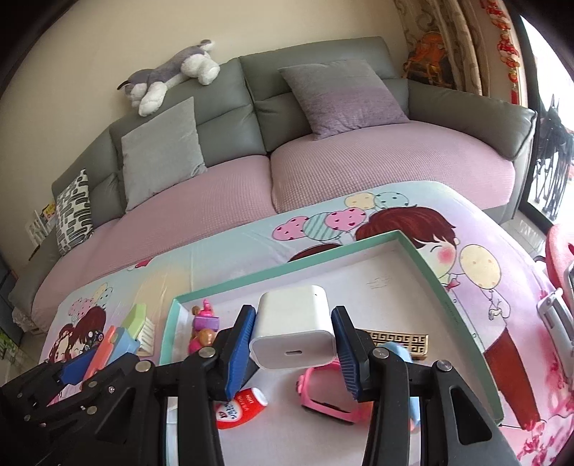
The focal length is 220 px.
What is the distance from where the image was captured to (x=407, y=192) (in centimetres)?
33.5

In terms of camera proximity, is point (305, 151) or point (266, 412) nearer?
point (266, 412)

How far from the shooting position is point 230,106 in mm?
801

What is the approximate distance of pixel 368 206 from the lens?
13.00 inches

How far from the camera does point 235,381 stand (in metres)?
0.074

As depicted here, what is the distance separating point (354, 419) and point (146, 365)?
5.61 inches

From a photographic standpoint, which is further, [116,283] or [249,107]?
[249,107]

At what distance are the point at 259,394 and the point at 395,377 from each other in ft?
0.455

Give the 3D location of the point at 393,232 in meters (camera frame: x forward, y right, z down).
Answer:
(0.233, 0.117, -0.023)

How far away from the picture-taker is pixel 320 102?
653 millimetres

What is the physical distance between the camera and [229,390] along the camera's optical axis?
0.216 ft

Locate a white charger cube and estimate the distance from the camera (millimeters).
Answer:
[294,328], 98 millimeters

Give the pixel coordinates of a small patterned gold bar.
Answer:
[399, 339]

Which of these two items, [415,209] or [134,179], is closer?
[415,209]

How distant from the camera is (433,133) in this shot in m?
0.542

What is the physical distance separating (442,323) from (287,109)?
89.7 cm

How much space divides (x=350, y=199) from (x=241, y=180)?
0.359 meters

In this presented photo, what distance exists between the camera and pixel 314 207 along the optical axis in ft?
1.239

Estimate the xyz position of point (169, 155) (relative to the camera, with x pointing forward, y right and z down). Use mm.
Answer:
(701, -471, -381)
